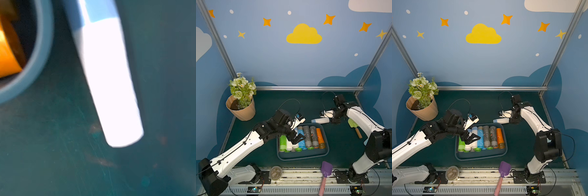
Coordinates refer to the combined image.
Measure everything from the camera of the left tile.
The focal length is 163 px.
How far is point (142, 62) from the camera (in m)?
0.204
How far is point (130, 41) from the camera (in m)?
0.193
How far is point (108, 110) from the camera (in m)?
0.172
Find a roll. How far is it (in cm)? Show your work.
Location: (104, 70)
Edges: (83, 69), (127, 56)
Size in pixels = sqrt((127 - 83)^2 + (69 - 56)^2) = 46 px
True size: about 4.5 cm
Distance = focal length * true size / size in pixels = 163 * 4.5 / 46 = 15.9 cm
